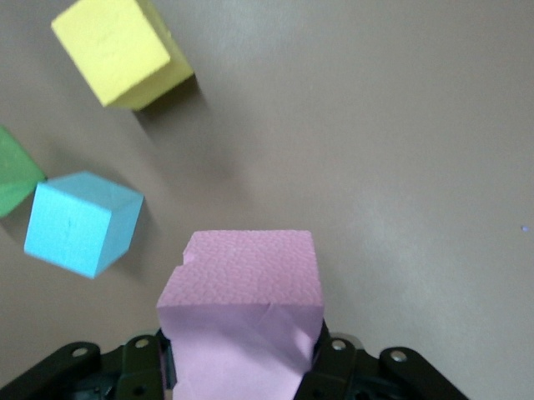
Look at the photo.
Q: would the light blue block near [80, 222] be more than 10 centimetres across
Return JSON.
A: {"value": false}
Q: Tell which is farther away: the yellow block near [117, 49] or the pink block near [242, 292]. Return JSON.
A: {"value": "yellow block"}
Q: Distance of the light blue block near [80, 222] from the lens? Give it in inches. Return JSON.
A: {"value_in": 9.6}
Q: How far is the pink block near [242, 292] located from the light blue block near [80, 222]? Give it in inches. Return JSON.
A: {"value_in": 7.3}
